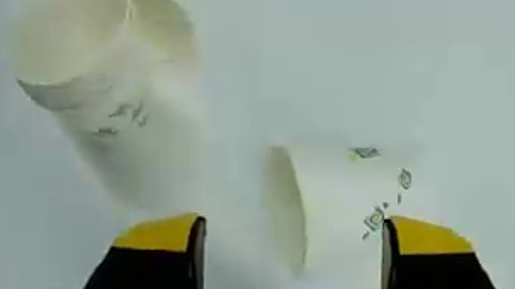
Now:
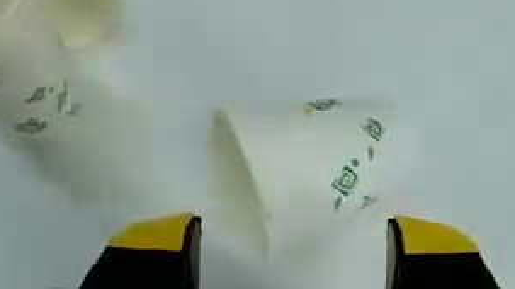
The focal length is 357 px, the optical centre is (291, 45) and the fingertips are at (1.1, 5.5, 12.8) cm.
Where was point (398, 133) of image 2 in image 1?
[422, 182]
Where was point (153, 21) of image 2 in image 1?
[223, 48]
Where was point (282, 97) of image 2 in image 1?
[331, 134]
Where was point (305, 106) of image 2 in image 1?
[350, 151]
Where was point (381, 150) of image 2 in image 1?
[407, 197]
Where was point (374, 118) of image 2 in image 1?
[407, 169]
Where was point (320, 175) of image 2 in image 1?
[355, 212]
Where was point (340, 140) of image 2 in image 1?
[376, 185]
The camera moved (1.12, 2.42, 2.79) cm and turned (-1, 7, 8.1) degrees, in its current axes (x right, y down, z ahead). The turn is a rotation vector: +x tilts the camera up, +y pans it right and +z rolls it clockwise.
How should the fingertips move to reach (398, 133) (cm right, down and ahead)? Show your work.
In image 1: (422, 182)
Lens distortion: too large to triangulate
Depth by eye ≈ 16.4 cm
Right of the camera ≈ 5.2 cm
Down from the camera ≈ 4.3 cm
Offset = (right, down, depth) - fingertips = (5.2, 4.3, 16.4) - (1.1, 5.5, 12.8) = (4.1, -1.2, 3.6) cm
Between the fingers? no
